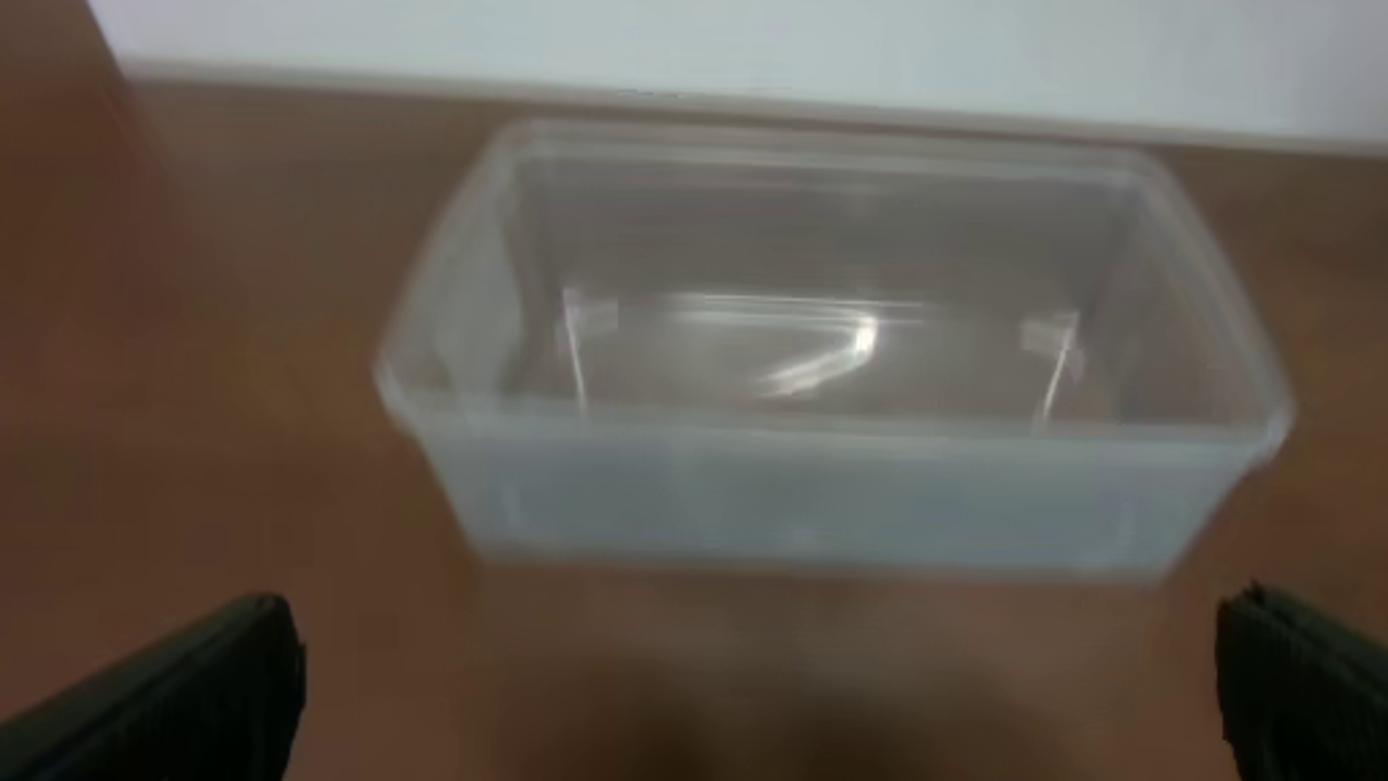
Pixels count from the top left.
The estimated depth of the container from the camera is 461 millimetres.
